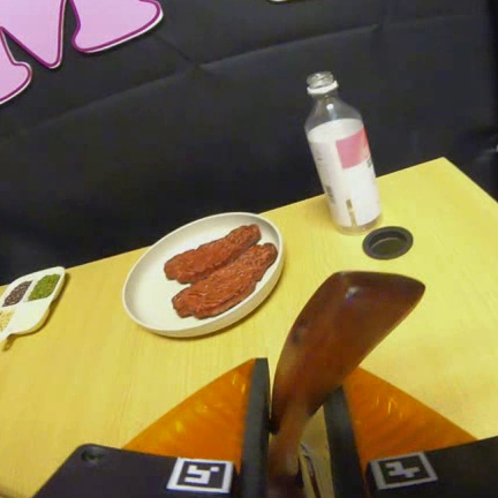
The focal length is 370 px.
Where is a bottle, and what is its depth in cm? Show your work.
Location: (336, 122)
Edges: (314, 159), (368, 144)
Size in pixels = √((368 - 314)² + (159 - 144)²) = 56 px
Physical size ≈ 6.1 cm
Depth = focal length · physical size / size in pixels = 370 · 6.1 / 56 = 40.3 cm
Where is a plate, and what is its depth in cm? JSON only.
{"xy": [151, 289], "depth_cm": 43.0}
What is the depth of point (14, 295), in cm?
48.9
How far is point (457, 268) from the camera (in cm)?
33.0
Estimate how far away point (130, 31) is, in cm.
48.5
